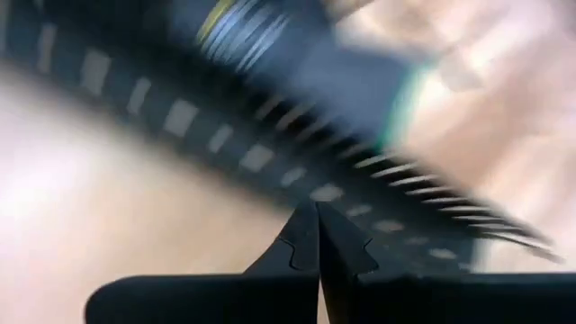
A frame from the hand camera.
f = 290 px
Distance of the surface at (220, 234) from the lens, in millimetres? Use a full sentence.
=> The z-distance from the camera to the surface at (220, 234) is 163 millimetres.
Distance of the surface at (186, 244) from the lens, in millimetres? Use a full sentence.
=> The z-distance from the camera to the surface at (186, 244) is 156 millimetres.
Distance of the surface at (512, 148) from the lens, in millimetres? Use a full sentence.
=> The z-distance from the camera to the surface at (512, 148) is 259 millimetres.
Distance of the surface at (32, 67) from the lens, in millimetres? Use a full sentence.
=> The z-distance from the camera to the surface at (32, 67) is 141 millimetres.
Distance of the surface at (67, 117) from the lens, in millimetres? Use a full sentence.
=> The z-distance from the camera to the surface at (67, 117) is 146 millimetres.
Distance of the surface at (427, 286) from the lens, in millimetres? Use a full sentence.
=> The z-distance from the camera to the surface at (427, 286) is 35 millimetres.
